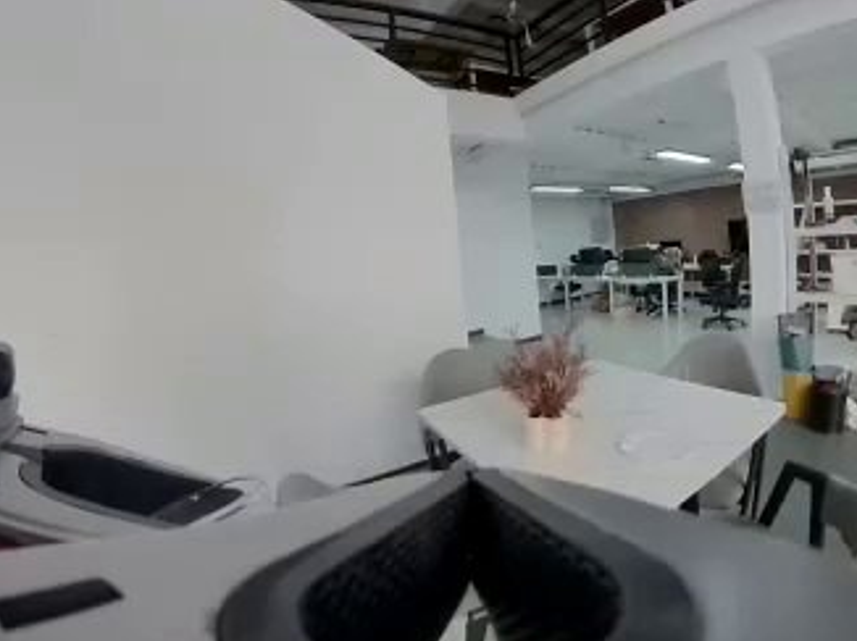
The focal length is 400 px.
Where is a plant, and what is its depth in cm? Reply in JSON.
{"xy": [545, 379], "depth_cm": 76.0}
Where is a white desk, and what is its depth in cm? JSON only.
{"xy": [645, 429], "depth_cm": 82.6}
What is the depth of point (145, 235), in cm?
117.0
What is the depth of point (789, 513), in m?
1.229
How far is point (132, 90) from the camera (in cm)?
112.4
